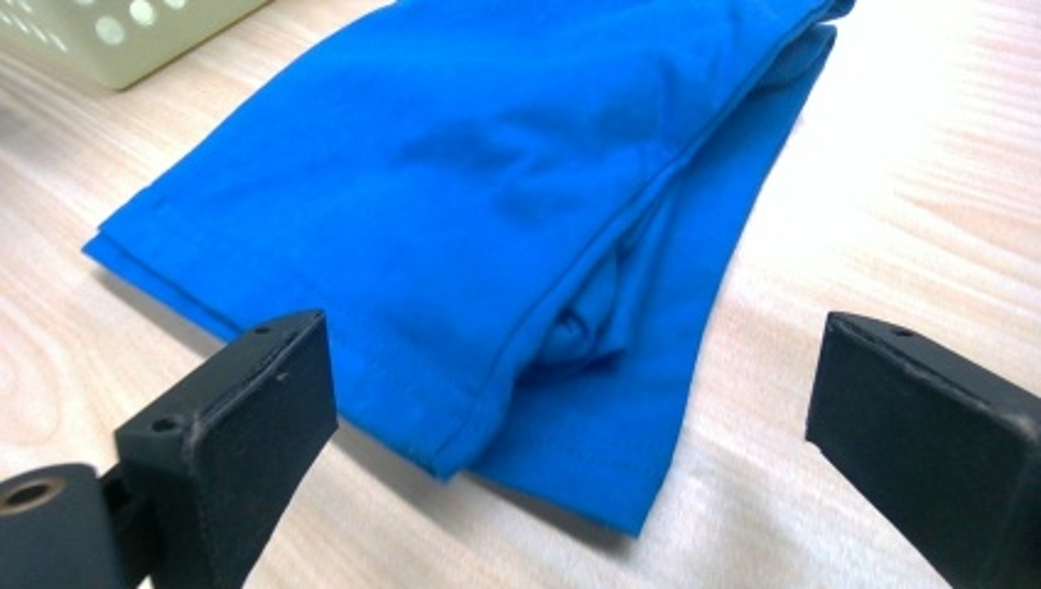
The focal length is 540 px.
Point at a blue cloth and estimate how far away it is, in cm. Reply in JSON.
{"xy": [479, 182], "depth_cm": 15.1}
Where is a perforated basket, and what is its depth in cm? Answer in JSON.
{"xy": [109, 40], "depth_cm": 21.0}
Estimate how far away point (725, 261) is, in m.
0.149
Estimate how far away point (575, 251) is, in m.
0.131
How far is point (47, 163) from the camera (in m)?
0.201
